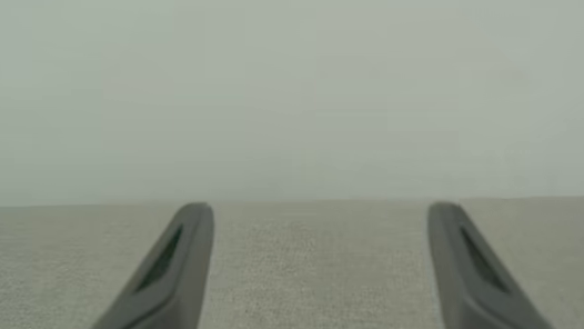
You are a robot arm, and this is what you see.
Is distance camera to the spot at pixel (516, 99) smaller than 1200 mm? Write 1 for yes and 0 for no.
1

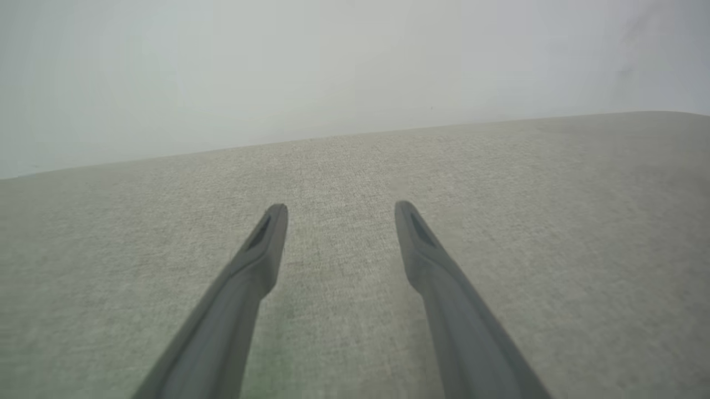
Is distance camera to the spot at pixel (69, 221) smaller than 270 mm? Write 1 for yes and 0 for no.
1

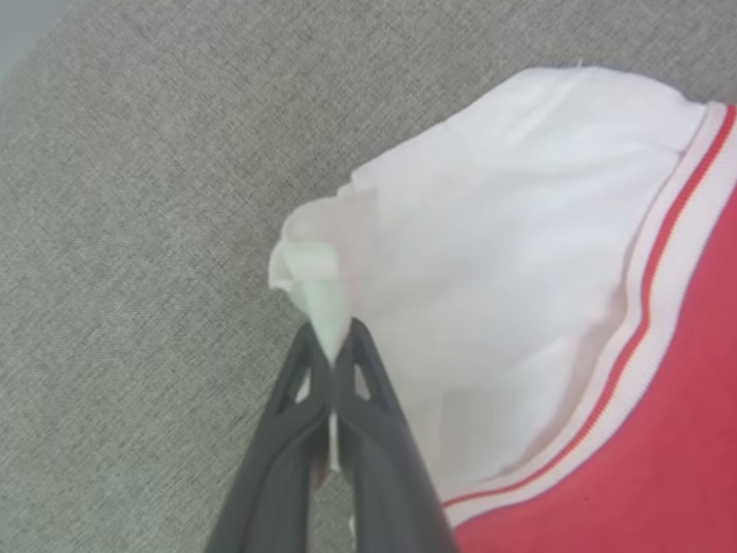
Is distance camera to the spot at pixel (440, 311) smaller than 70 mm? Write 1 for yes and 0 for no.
0

